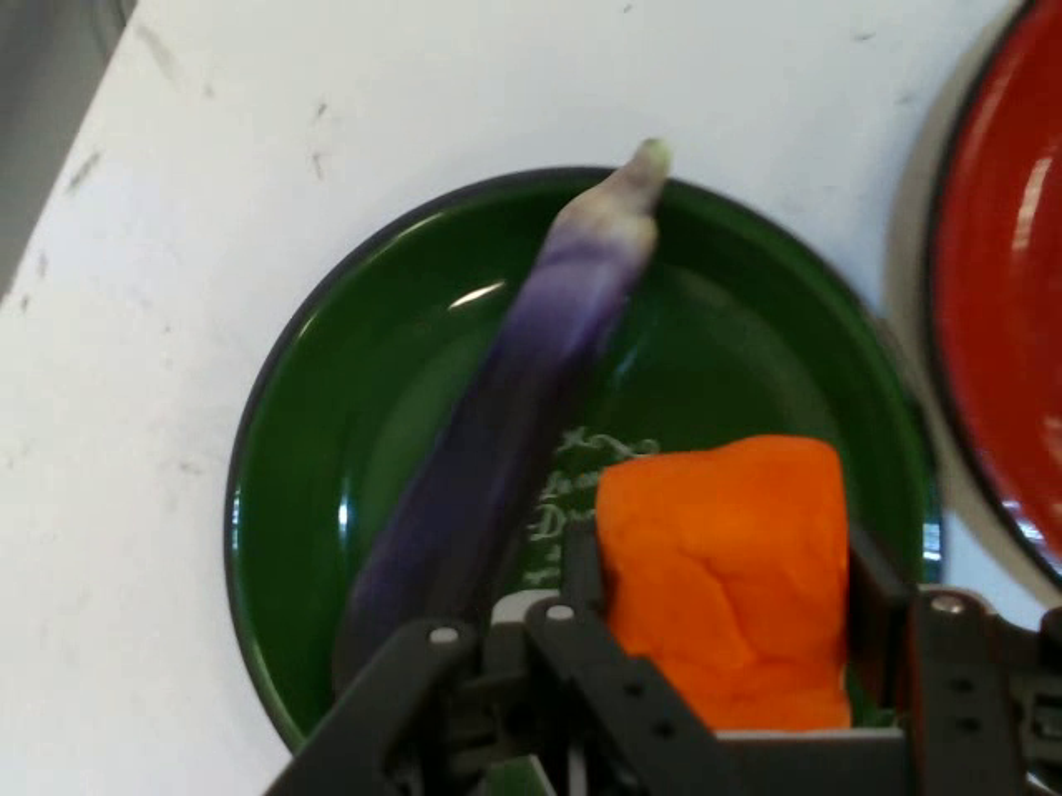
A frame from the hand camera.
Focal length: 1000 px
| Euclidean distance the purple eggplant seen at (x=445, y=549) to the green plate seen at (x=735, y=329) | 11.5 centimeters |
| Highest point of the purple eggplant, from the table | 4.7 centimeters |
